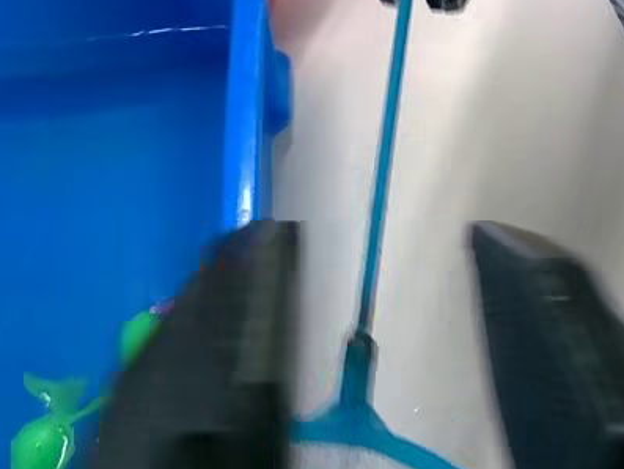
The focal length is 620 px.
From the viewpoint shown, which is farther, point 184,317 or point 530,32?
point 530,32

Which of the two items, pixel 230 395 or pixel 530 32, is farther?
pixel 530 32

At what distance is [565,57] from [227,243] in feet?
0.822

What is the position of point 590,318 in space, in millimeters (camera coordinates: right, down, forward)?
(30, 9, 65)

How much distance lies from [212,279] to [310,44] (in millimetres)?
236

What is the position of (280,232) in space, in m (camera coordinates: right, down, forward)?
(-0.004, 0.000, 0.081)

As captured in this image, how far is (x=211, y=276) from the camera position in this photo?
7.3cm

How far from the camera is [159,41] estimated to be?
0.903ft

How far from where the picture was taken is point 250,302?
0.068 meters

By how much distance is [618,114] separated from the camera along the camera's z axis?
0.266 metres

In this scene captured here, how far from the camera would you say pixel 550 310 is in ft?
0.214

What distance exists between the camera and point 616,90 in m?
0.270

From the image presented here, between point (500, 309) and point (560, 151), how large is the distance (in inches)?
8.04

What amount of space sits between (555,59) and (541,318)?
24.7 cm

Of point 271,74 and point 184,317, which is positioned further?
point 271,74

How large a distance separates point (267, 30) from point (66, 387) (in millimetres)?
144

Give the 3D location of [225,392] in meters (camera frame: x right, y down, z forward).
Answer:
(-0.008, 0.015, 0.059)

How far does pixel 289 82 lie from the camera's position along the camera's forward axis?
0.887ft

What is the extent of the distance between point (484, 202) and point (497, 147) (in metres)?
0.028

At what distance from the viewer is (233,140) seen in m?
0.188

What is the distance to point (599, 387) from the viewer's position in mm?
59
